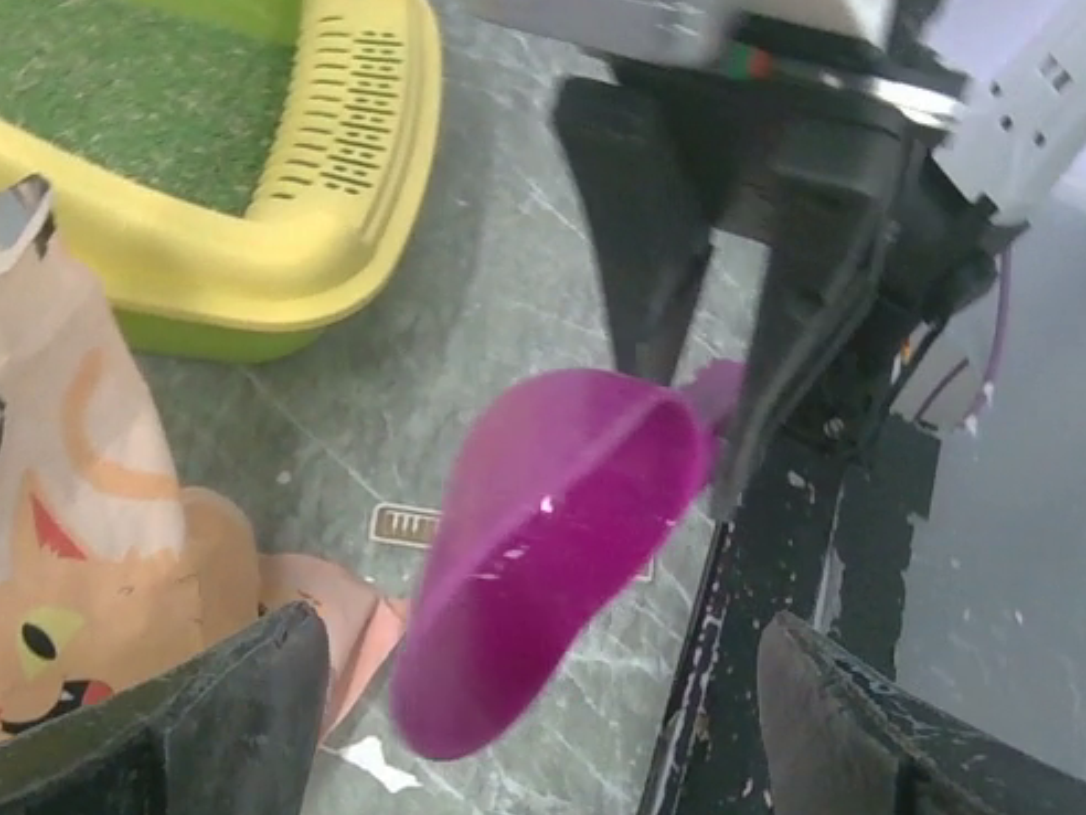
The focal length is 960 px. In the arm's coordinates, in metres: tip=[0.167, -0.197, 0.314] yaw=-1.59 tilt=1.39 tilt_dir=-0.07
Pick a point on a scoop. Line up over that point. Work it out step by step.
Scoop: pixel (579, 478)
Spot straight below the gripper: (504, 682)
Offset right in the picture ~ 0.009 m
Offset up in the picture ~ 0.037 m
Picture right, in the arm's axes = (cos(yaw), sin(yaw)) = (cos(-1.59), sin(-1.59)) = (-0.019, -1.000)
Picture up, in the arm's axes = (-sin(yaw), cos(yaw)) = (1.000, -0.019)
Move = offset right * picture right + offset up * picture up = 0.009 * (-0.019, -1.000) + 0.037 * (1.000, -0.019) = (0.037, -0.010) m
Target = tip + move = (0.167, -0.197) + (0.037, -0.010) = (0.204, -0.207) m
Distance to move = sqrt(0.037**2 + (-0.010)**2) = 0.038 m
Already lined up (within 0.02 m)? 0.038 >= 0.02, so no
